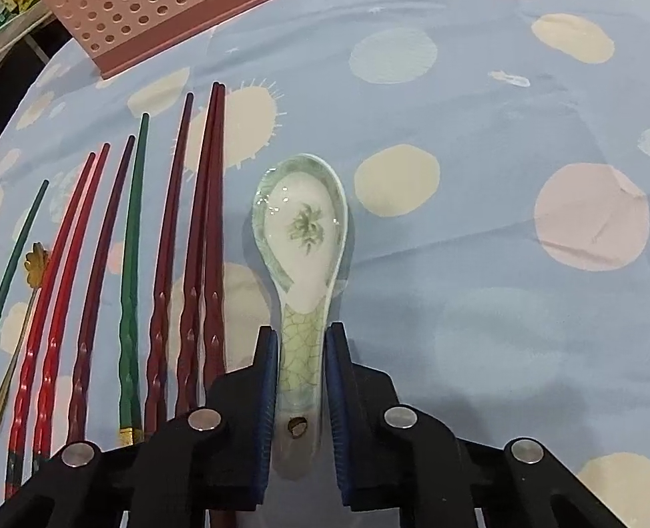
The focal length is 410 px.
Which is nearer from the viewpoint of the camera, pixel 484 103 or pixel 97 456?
pixel 97 456

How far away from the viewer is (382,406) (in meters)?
0.087

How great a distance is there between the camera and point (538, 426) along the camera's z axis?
0.106 metres

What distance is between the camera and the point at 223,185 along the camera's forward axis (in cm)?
19.0

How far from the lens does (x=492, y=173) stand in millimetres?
148

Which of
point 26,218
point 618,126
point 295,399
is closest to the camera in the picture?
point 295,399

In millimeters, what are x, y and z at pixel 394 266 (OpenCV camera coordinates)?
(24, 1, 145)

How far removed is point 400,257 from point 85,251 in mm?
171

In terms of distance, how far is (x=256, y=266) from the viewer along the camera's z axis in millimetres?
163

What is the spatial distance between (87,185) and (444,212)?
0.219 meters

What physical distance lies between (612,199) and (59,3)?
0.396 meters

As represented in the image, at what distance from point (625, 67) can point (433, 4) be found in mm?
120

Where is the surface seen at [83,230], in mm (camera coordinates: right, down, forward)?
(-140, -18, 211)

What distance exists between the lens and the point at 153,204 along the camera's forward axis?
201 millimetres

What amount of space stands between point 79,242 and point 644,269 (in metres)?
0.269

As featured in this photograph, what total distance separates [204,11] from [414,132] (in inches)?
8.89

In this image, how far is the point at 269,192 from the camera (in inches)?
6.31

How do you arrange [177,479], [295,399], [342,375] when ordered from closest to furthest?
[177,479] < [342,375] < [295,399]

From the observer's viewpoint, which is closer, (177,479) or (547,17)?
(177,479)

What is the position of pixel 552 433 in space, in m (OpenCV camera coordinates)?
(0.069, 0.052, 0.103)

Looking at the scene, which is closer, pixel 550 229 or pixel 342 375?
pixel 342 375

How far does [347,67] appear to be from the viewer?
202 mm

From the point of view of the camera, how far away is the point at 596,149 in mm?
137
